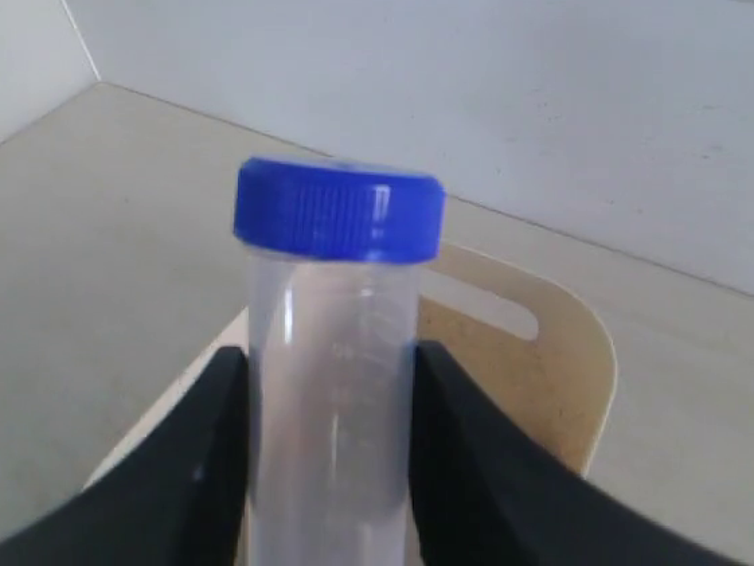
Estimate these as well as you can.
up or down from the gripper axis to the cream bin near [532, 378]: down
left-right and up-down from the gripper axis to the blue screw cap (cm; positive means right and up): 0, 4
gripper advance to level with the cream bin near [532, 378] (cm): 23
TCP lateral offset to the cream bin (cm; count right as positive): 12
